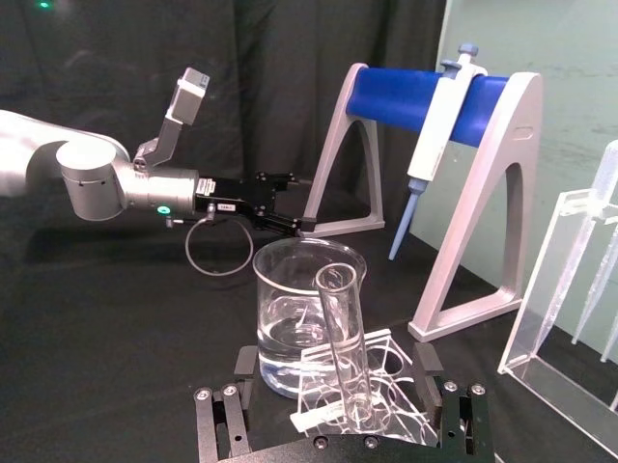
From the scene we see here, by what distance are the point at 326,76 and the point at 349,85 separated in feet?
1.243

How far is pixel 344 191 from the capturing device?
90.6cm

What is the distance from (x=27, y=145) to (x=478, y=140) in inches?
19.28

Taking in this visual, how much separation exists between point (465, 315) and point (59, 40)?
0.845m

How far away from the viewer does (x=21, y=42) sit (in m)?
0.697

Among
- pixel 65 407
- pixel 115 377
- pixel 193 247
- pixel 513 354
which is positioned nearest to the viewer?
pixel 65 407

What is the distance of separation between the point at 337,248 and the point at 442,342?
0.576ft

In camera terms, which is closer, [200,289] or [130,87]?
[200,289]

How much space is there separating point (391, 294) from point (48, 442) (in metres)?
0.393

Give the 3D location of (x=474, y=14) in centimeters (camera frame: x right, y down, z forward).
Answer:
(38.0, -49.8, 86.1)

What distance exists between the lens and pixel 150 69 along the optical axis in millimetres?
779

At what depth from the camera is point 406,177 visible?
3.494ft

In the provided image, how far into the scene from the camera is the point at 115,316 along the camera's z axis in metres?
0.430

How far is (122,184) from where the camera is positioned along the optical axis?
43.9 cm

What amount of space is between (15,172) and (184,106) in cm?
21.2

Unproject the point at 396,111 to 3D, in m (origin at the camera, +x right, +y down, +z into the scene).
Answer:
(0.113, -0.155, 0.485)

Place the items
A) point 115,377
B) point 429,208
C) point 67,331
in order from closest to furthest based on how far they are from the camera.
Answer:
point 115,377, point 67,331, point 429,208

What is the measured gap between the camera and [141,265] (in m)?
0.536

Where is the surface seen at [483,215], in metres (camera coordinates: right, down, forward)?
(0.429, -0.041, 0.928)

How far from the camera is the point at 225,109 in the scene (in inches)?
34.00

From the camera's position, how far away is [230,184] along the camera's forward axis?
487 mm

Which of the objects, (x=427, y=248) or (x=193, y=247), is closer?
(x=193, y=247)

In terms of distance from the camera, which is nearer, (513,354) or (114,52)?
(513,354)
